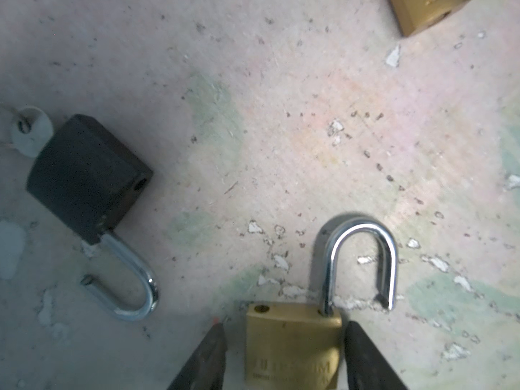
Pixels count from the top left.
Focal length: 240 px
Input: After mirroring the image horizontally, which of the two has the smaller x coordinate, the black padlock at column 88, row 178 or the brass padlock at column 294, row 335?
1) the black padlock
2) the brass padlock
Output: 2)
Input: If the camera were pointing due south, would the brass padlock at column 294, row 335 be west or east of the black padlock at column 88, row 178?
1) east
2) west
Output: 2)
